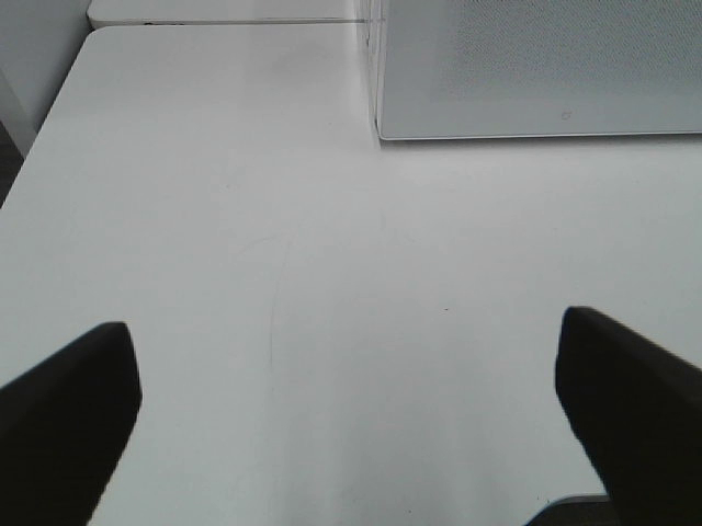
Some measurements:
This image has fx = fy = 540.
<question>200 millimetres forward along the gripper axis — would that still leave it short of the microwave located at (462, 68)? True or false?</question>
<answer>True.</answer>
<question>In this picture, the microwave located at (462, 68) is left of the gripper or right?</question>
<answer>right</answer>
